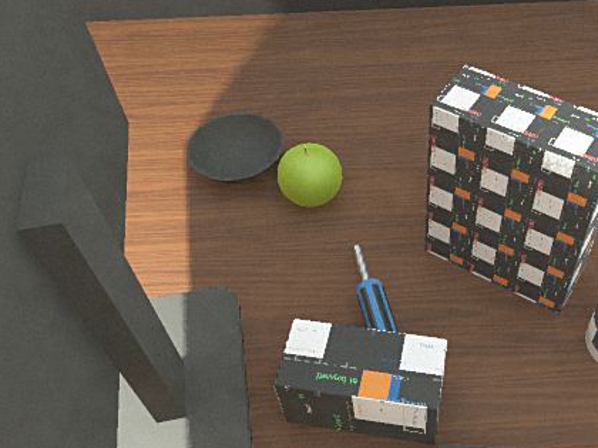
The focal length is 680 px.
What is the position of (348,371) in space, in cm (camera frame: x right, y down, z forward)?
(4.0, 12.1, 54.9)

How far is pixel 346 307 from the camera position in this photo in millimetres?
678

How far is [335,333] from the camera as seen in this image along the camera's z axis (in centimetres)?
57.4

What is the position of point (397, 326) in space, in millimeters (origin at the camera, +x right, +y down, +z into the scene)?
(97, 101, 656)

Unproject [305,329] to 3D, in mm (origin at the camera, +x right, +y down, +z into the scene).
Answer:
(6, 90, 581)

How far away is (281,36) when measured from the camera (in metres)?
0.983

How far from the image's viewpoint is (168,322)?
2.242 ft

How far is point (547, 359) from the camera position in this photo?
2.003ft

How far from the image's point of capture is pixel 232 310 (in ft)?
2.237

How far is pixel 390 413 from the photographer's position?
54.2 centimetres

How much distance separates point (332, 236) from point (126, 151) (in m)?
0.224

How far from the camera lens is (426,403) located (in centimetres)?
52.2

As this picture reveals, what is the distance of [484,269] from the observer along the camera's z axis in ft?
2.183
